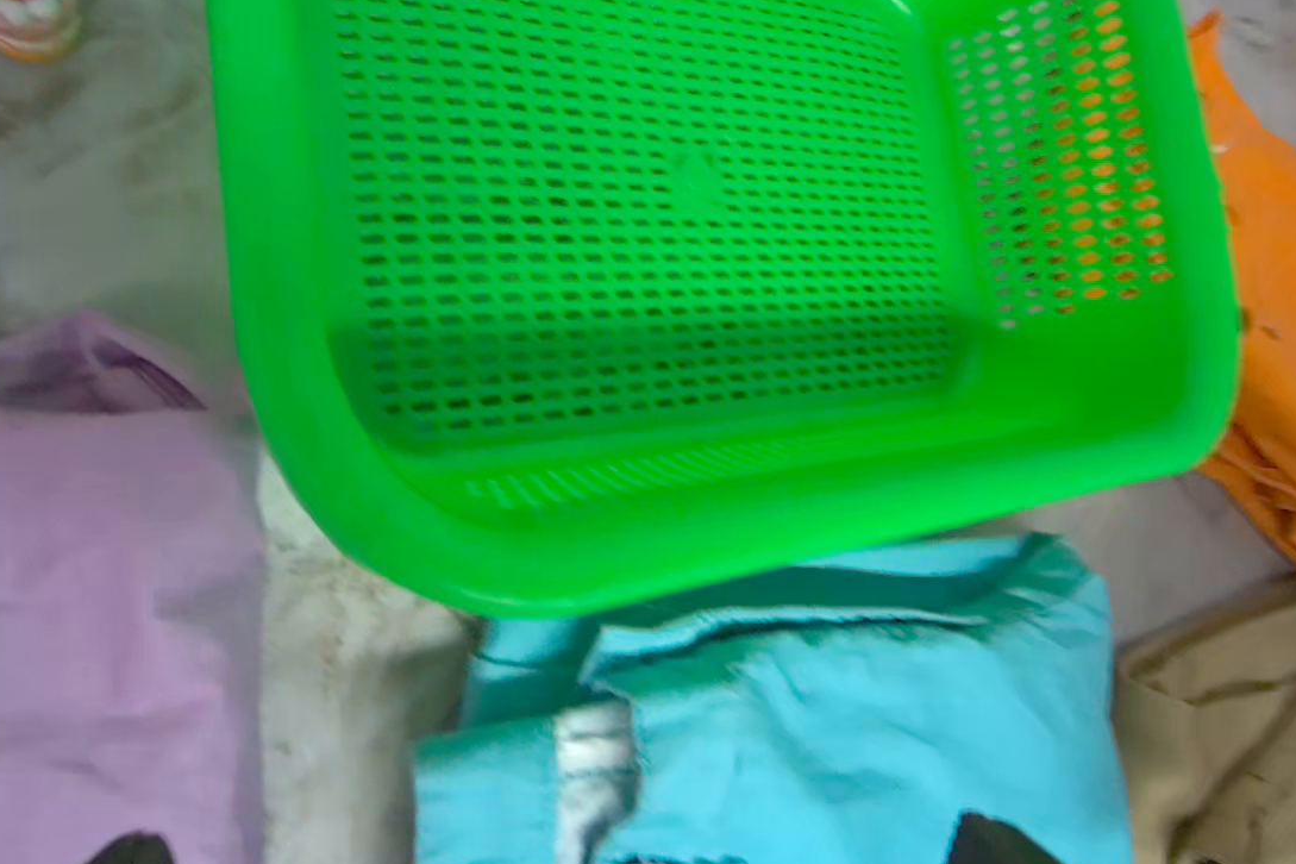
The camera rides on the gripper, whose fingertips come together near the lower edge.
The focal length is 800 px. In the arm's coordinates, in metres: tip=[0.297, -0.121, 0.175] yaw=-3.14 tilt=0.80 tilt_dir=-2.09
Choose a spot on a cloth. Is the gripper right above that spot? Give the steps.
Cloth: at (851, 700)
Where the gripper would land: (318, 683)
Error right in the image ≈ 0.167 m
Error up in the image ≈ -0.009 m
Image right, in the arm's axes = (cos(yaw), sin(yaw)) = (cos(-3.14), sin(-3.14)) = (-1.000, -0.002)
Image up, in the arm's axes = (-sin(yaw), cos(yaw)) = (0.002, -1.000)
Move = error right × image right + error up × image up = 0.167 × (-1.000, -0.002) + (-0.009) × (0.002, -1.000) = (-0.167, 0.009) m
New position = tip + move = (0.297, -0.121) + (-0.167, 0.009) = (0.130, -0.112) m
Distance to move = √((-0.167)² + 0.009²) = 0.167 m
Lined up (within 0.02 m)? 0.167 ≥ 0.02, so no
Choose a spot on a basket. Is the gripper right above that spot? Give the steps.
Basket: at (732, 239)
Where the gripper would land: (318, 683)
Error right in the image ≈ 0.148 m
Error up in the image ≈ 0.152 m
Image right, in the arm's axes = (cos(yaw), sin(yaw)) = (cos(-3.14), sin(-3.14)) = (-1.000, -0.002)
Image up, in the arm's axes = (-sin(yaw), cos(yaw)) = (0.002, -1.000)
Move = error right × image right + error up × image up = 0.148 × (-1.000, -0.002) + 0.152 × (0.002, -1.000) = (-0.148, -0.152) m
New position = tip + move = (0.297, -0.121) + (-0.148, -0.152) = (0.149, -0.273) m
Distance to move = √((-0.148)² + (-0.152)²) = 0.212 m
Lined up (within 0.02 m)? 0.212 ≥ 0.02, so no
